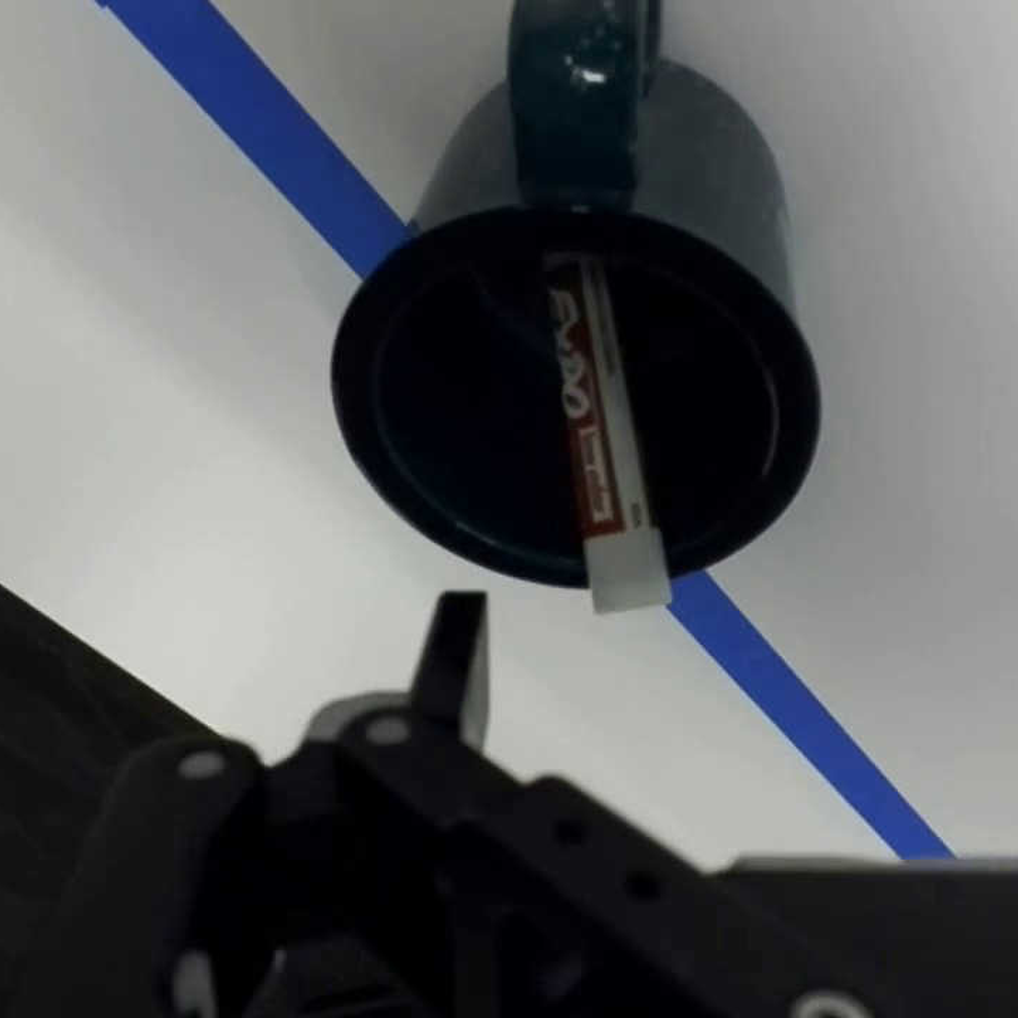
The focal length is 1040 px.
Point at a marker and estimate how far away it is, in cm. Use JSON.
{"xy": [605, 440], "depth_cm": 23.6}
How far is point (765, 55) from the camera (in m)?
0.257
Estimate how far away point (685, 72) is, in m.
0.254
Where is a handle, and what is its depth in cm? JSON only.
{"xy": [581, 105], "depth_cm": 18.8}
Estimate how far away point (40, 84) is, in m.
0.283
